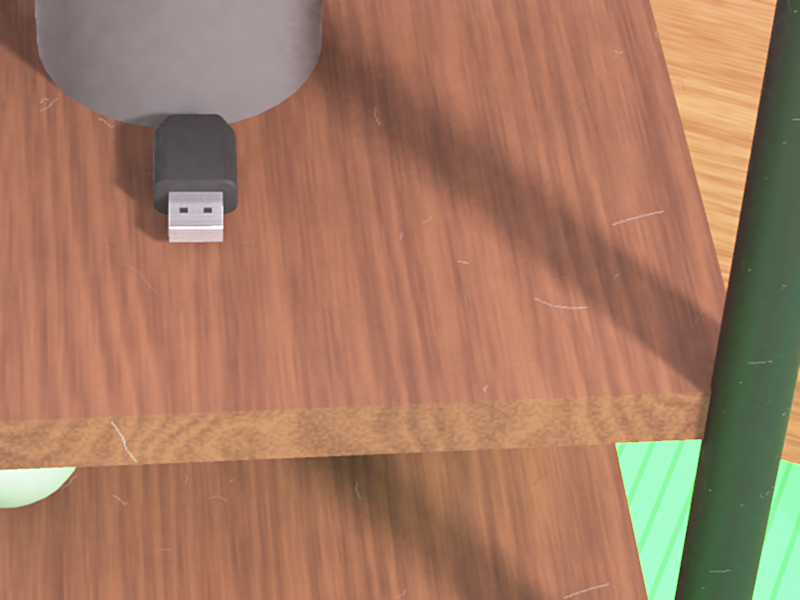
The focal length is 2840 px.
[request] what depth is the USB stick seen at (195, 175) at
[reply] 63.4cm
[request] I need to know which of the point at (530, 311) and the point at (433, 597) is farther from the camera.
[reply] the point at (433, 597)
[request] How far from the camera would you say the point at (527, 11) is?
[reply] 69.9cm
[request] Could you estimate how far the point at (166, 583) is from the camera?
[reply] 73.2cm
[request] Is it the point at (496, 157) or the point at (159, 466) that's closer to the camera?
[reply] the point at (496, 157)
